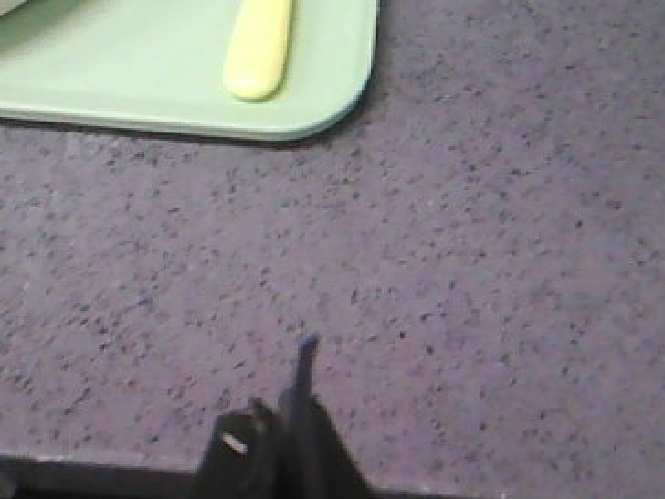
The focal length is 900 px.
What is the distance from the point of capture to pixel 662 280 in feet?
1.008

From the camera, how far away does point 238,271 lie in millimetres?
304

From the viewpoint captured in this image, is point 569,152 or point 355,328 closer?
point 355,328

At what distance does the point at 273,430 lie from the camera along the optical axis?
0.108 metres

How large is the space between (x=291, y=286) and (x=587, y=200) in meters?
0.107

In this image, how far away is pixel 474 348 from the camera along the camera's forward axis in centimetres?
29.3

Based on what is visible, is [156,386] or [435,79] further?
[435,79]

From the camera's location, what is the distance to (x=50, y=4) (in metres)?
0.354

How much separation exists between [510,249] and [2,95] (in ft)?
0.640

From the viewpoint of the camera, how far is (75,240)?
308 mm

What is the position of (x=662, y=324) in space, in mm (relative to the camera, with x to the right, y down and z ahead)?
(105, 24, 300)

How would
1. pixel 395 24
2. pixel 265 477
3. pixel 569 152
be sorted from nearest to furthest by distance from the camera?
pixel 265 477
pixel 569 152
pixel 395 24

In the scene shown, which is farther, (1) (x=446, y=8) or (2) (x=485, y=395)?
(1) (x=446, y=8)

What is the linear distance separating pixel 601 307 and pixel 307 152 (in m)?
0.113

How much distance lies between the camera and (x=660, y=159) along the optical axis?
0.329 meters

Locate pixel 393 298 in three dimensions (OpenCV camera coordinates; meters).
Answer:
(0.020, 0.016, 0.301)

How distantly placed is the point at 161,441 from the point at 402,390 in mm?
77

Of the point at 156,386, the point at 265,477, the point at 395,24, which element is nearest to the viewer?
the point at 265,477

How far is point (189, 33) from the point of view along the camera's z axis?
350 mm

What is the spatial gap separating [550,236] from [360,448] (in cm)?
9.9

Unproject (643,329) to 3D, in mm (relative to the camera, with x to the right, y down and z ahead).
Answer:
(99, 25, 298)

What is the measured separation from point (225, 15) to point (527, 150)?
12.8 cm

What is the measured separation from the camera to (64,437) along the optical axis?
0.903ft
